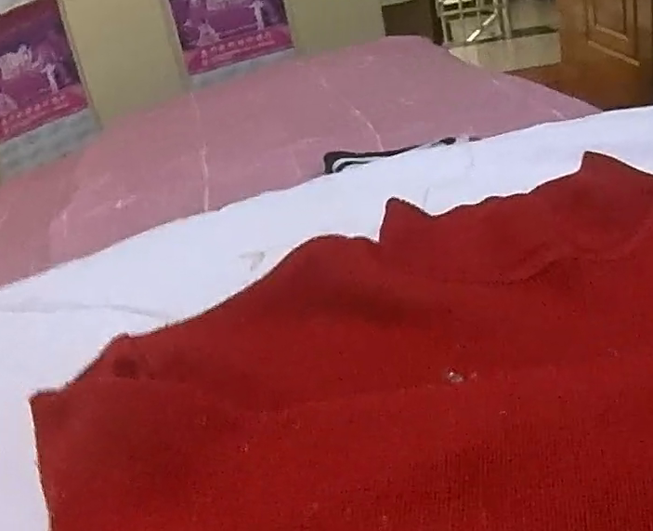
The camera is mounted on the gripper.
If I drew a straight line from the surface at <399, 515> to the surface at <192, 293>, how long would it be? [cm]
approx 17.5 centimetres
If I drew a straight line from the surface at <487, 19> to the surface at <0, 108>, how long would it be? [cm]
approx 333.8 centimetres
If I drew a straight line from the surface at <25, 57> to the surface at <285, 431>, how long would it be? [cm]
approx 239.0 centimetres
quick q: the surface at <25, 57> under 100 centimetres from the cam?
No.
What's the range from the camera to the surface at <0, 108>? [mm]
It's roughly 2247 millimetres from the lens.
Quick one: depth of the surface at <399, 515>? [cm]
It's 17.6 centimetres away.
